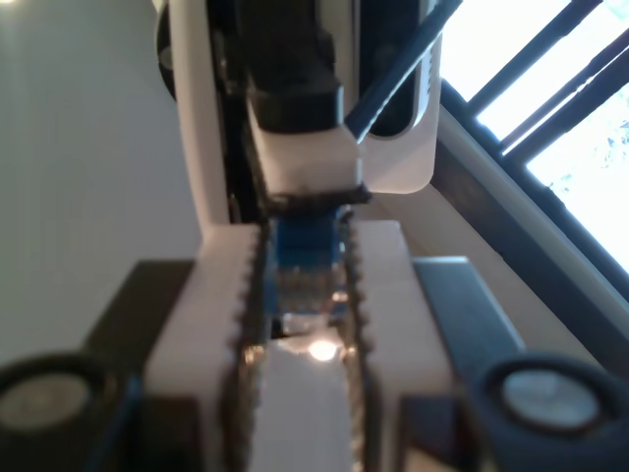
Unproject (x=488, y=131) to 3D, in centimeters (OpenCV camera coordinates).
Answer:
(69.3, -42.6, 235.7)

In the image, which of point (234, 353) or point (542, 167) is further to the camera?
point (542, 167)

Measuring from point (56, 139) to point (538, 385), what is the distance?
146.9cm

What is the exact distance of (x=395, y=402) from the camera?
7.1 centimetres

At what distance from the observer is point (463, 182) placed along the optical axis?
2.280 m

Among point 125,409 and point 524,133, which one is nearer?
point 125,409

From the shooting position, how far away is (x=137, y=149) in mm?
1417

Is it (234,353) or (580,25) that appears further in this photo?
(580,25)

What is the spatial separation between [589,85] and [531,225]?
562mm

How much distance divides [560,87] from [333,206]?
95.08 inches

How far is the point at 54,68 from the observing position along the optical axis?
144.5cm

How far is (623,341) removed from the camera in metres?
2.185

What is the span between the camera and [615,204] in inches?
90.03

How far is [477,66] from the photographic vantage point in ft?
7.654

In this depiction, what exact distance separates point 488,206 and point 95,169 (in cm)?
145.7

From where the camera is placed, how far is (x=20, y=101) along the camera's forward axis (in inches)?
54.85

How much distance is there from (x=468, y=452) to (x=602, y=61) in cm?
248.5

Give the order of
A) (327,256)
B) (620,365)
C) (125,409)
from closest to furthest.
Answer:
(125,409)
(327,256)
(620,365)

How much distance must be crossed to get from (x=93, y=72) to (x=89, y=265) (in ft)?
1.628

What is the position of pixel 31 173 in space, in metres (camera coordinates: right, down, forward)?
(-0.620, -0.147, 1.336)

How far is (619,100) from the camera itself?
222.8 centimetres

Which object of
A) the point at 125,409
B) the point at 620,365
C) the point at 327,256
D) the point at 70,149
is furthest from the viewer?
the point at 620,365

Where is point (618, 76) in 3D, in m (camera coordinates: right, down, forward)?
(1.117, -0.597, 2.200)
